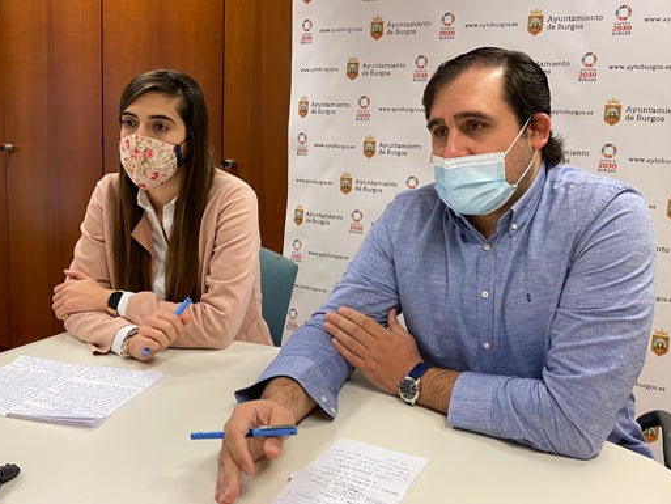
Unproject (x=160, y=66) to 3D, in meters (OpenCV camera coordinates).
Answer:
(-1.05, -1.12, 3.60)

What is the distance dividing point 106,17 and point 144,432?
336cm

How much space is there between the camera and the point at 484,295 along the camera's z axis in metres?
1.37

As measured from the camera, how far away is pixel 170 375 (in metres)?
1.43

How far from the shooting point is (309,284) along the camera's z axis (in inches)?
124

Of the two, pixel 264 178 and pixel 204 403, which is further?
pixel 264 178

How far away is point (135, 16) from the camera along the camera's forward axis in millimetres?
3646

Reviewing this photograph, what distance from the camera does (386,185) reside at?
9.56 ft

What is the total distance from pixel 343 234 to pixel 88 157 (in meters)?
1.95

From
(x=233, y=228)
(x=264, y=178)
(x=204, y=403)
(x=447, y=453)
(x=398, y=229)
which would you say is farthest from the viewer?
(x=264, y=178)

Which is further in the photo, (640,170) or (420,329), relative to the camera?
(640,170)

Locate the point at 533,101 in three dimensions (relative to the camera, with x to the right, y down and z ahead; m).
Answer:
(0.48, -0.37, 1.44)

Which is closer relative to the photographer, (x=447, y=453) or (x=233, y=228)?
(x=447, y=453)

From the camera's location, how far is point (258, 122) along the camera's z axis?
334 centimetres

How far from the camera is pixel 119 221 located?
193 centimetres

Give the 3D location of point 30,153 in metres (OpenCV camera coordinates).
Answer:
(-2.09, -0.67, 4.13)

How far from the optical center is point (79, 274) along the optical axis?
185 cm

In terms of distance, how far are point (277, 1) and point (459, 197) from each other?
2.25 meters

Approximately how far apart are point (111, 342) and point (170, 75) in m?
0.89

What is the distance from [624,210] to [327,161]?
1.96m

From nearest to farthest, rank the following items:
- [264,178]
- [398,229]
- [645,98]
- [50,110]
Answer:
[398,229] < [645,98] < [264,178] < [50,110]

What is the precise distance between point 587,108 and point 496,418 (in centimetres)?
178

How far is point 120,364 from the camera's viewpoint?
1.49 metres
